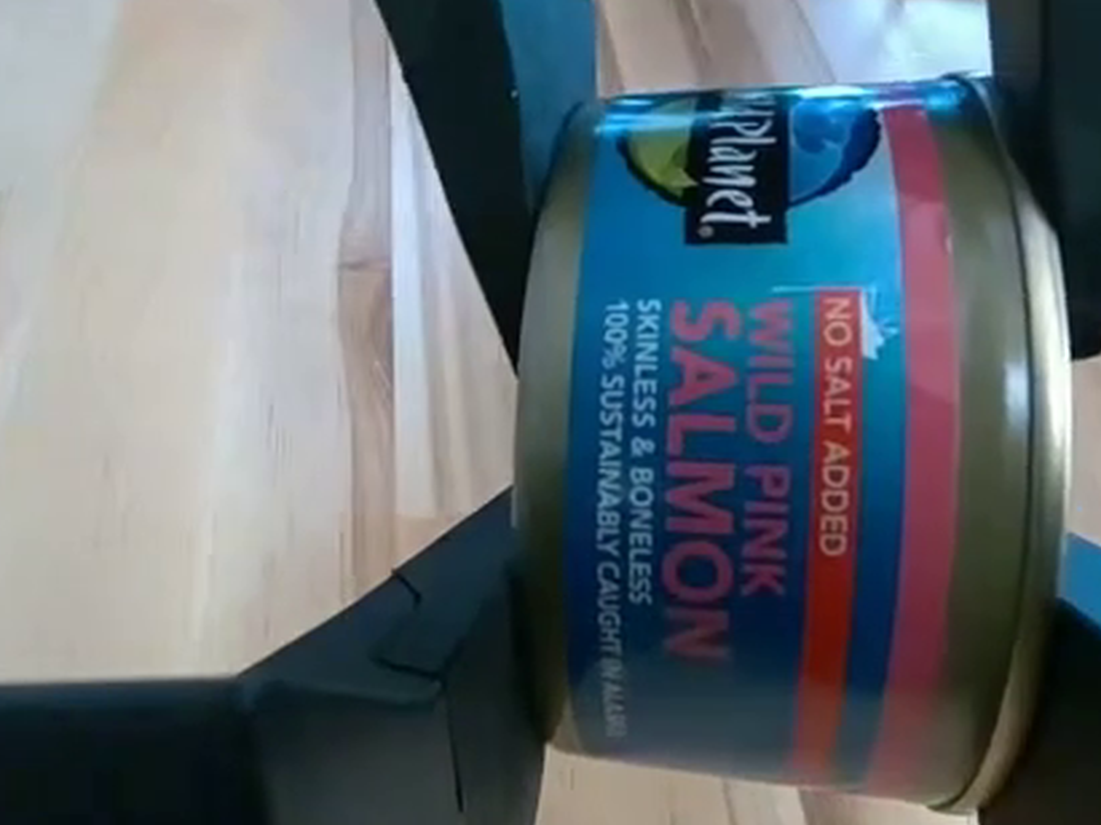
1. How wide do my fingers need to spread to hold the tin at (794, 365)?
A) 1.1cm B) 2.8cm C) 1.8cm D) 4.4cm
D)
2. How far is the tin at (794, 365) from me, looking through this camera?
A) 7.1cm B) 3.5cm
A)
